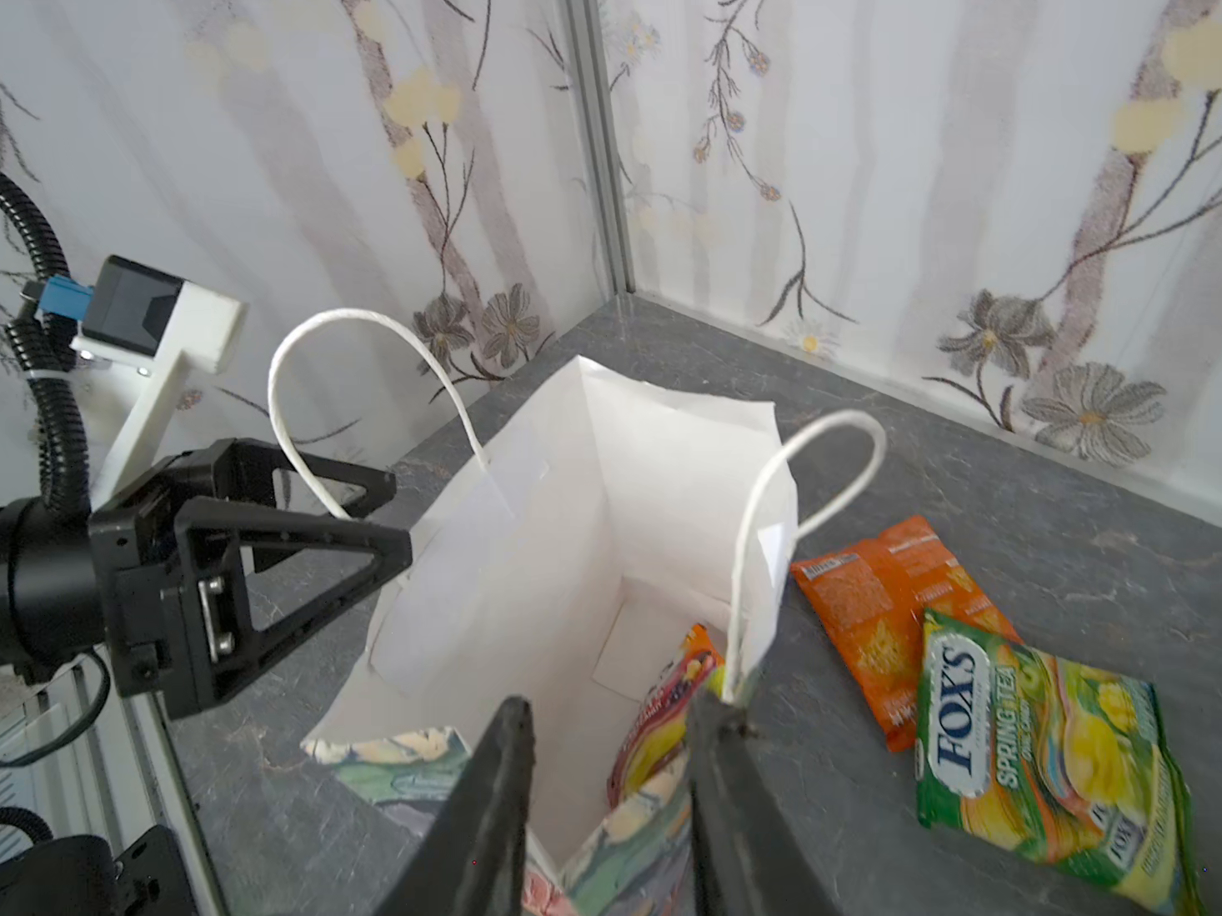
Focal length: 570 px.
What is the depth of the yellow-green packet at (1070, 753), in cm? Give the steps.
Physical size: about 12.8 cm
Edge pixels: (1034, 861), (1099, 669)
Apparent size = sqrt((1099 - 1034)^2 + (861 - 669)^2) = 203 px
Distance from the camera = focal length * physical size / apparent size = 570 * 12.8 / 203 = 35.9 cm
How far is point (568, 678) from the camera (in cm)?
41.6
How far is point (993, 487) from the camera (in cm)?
53.2
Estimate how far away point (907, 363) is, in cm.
64.9
